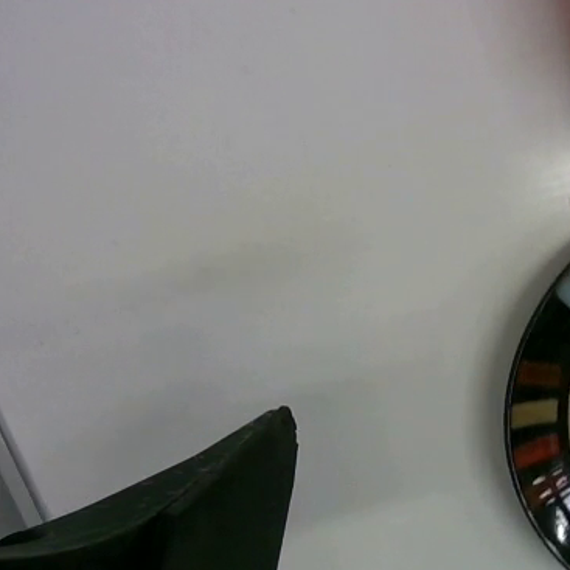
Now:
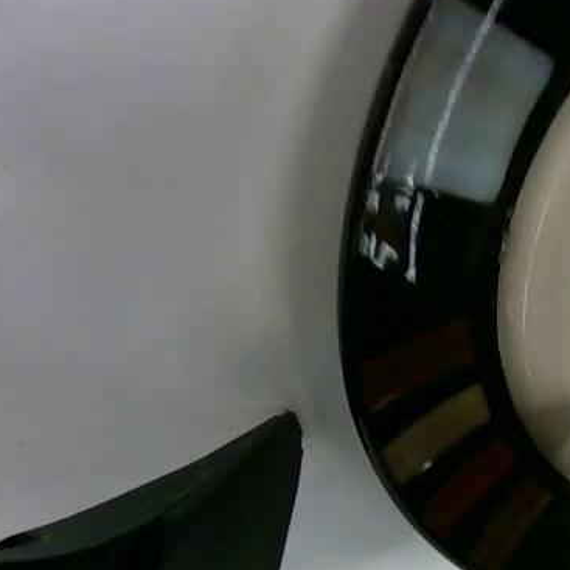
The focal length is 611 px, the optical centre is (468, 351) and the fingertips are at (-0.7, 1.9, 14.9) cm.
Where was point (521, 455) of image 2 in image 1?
[562, 448]
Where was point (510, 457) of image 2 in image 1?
[556, 446]
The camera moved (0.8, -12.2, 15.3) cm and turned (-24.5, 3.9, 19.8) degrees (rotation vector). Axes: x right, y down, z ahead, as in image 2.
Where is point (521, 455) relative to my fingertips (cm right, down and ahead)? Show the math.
In image 1: (562, 448)
Lens distortion: small
Without the rotation = (562, 448) rotated by (24.5, -3.9, -19.8) degrees = (504, 155)
Parallax in y = 155 - 455 = -300 px
Pixels from centre = 155 - 351 = -196 px
Depth = (focal length × move down - pixels from centre × move ahead) / parallax = (611 × (-12.2) - (-196) × 15.3) / (-300) = (-7454.2 - (-2998.8)) / (-300) = -4455.4 / (-300) = 14.9 cm
Right of the camera = (x - centre x) × depth / focal length = (521 - 468) × 14.9 / 611 = 1.3 cm
Down from the camera = (y - centre y) × depth / focal length = (455 - 351) × 14.9 / 611 = 2.5 cm
From the fingertips = (right, down, depth) - fingertips = (1.3, 2.5, 14.9) - (-0.7, 1.9, 14.9) = (2.0, 0.6, 0.0) cm
Is that point where the fingertips would close? yes
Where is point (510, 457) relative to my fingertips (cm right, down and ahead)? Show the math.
In image 1: (556, 446)
Lens distortion: small
Without the rotation = (556, 446) rotated by (24.5, -3.9, -19.8) degrees = (498, 155)
Parallax in y = 155 - 457 = -302 px
Pixels from centre = 155 - 351 = -196 px
Depth = (focal length × move down - pixels from centre × move ahead) / parallax = (611 × (-12.2) - (-196) × 15.3) / (-302) = (-7454.2 - (-2998.8)) / (-302) = -4455.4 / (-302) = 14.8 cm
Right of the camera = (x - centre x) × depth / focal length = (510 - 468) × 14.8 / 611 = 1.0 cm
Down from the camera = (y - centre y) × depth / focal length = (457 - 351) × 14.8 / 611 = 2.6 cm
From the fingertips = (right, down, depth) - fingertips = (1.0, 2.6, 14.8) - (-0.7, 1.9, 14.9) = (1.7, 0.7, -0.1) cm
Is that point where the fingertips would close? yes
